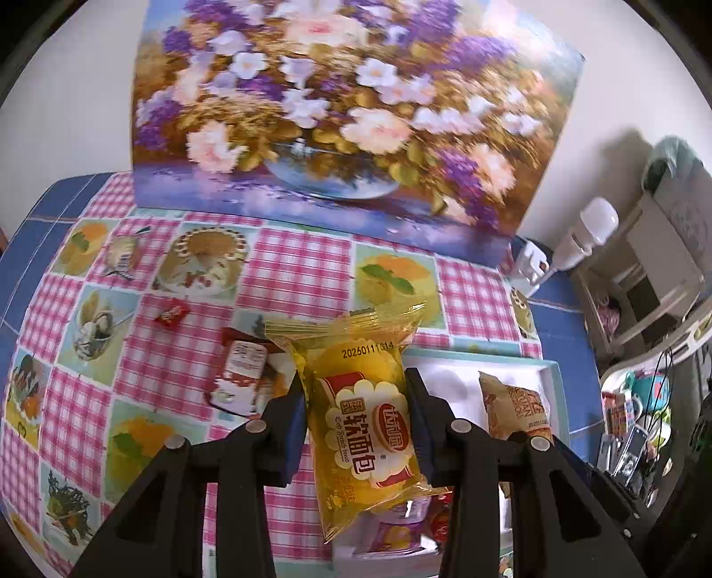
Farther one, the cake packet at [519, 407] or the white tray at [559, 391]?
The white tray
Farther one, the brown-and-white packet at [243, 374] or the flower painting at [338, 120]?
The flower painting
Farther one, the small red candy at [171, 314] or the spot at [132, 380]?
The small red candy at [171, 314]
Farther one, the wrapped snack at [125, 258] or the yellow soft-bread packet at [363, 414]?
The wrapped snack
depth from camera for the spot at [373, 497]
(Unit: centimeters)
9.2 centimeters
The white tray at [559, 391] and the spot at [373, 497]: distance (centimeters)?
33.0 centimeters
